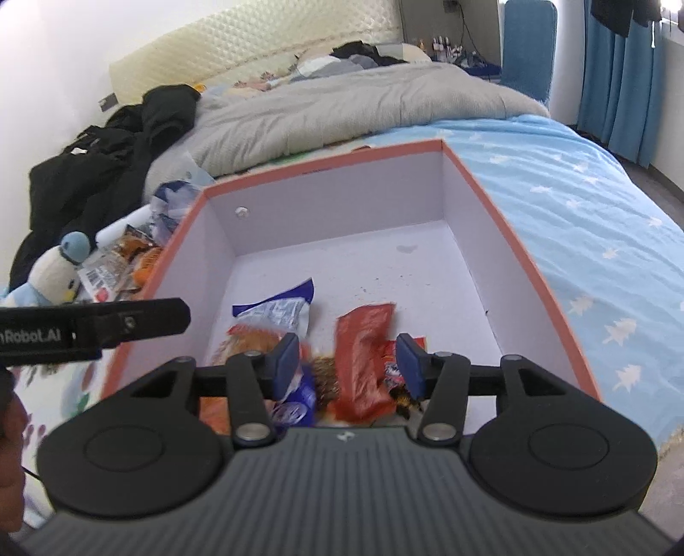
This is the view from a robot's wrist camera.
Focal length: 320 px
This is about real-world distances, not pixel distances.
[INFO] the spot at pixel (598, 303) to the spot at pixel (76, 272) straight line: 80.3 cm
[INFO] direct distance the spot at pixel (330, 342)–the spot at pixel (224, 49): 180.4 cm
[INFO] which farther the spot at pixel (76, 272) or the spot at pixel (330, 342): the spot at pixel (76, 272)
[INFO] distant one of the spot at pixel (224, 49), the spot at pixel (598, 303): the spot at pixel (224, 49)
